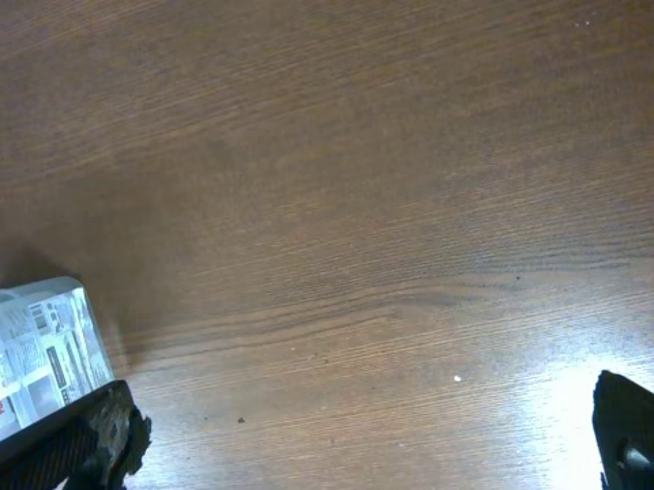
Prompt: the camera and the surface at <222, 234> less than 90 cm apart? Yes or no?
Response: yes

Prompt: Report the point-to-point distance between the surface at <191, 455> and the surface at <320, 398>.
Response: about 13.0 cm

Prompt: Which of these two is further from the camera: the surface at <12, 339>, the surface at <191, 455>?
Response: the surface at <191, 455>

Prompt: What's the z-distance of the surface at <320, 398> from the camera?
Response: about 36.1 cm

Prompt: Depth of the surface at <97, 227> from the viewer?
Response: about 36.9 cm

